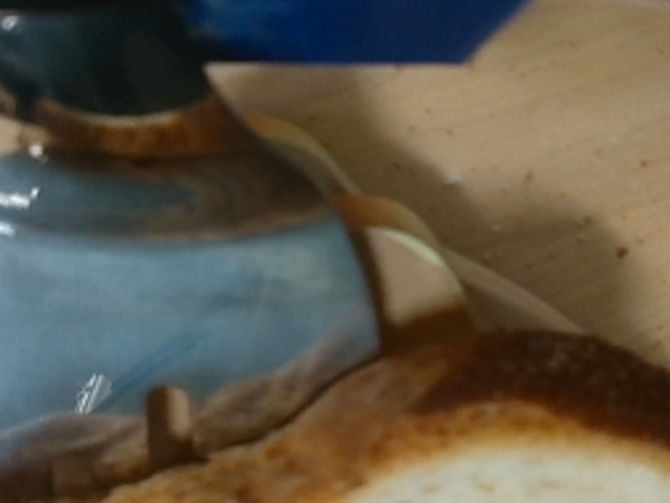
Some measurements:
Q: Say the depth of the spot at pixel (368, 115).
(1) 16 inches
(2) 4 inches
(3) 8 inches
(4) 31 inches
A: 2
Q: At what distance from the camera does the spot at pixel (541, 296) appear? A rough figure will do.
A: 5 inches.
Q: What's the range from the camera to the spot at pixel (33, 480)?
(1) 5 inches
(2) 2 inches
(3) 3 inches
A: 3
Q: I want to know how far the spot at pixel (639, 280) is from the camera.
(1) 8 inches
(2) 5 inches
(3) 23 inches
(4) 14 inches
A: 2
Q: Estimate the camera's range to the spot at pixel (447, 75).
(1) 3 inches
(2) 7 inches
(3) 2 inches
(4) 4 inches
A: 4
